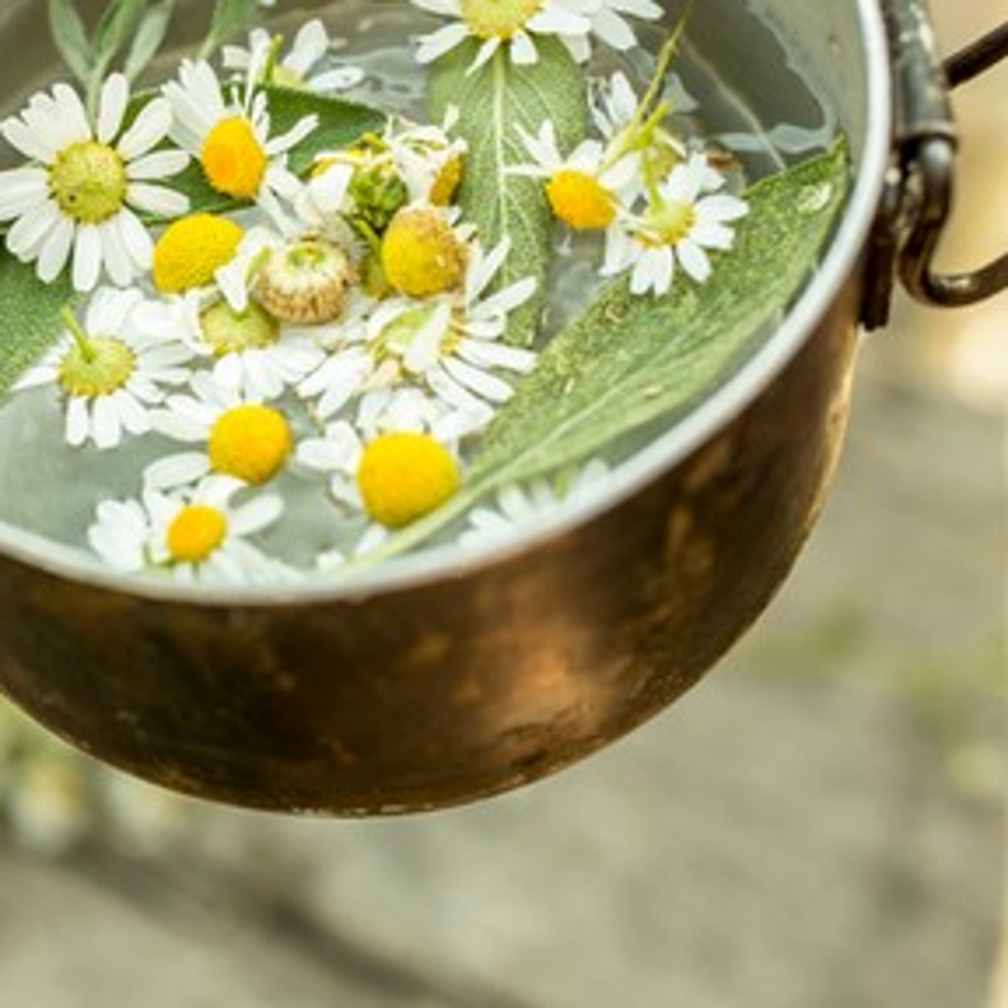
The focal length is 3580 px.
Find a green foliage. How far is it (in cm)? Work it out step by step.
Position in the image: (652, 344)
Endpoints: (372, 558), (845, 187)
Span in the image = sqrt((845 - 372)**2 + (558 - 187)**2) = 601 px
True span ~ 6.4 cm
Distance = focal length * true span / span in the image = 3580 * 6.4 / 601 = 38.1 cm
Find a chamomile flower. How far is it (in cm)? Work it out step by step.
Position in the image: (432, 355)
Endpoints: (313, 407), (533, 292)
Span in the image = sqrt((533 - 313)**2 + (407 - 292)**2) = 248 px
True span ~ 2.7 cm
Distance = focal length * true span / span in the image = 3580 * 2.7 / 248 = 39.0 cm
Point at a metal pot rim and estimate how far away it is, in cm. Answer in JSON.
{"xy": [414, 565], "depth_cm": 34.3}
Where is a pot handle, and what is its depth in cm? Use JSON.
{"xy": [939, 134], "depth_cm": 36.3}
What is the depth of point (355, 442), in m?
0.384
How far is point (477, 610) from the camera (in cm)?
35.0
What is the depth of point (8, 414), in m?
0.398
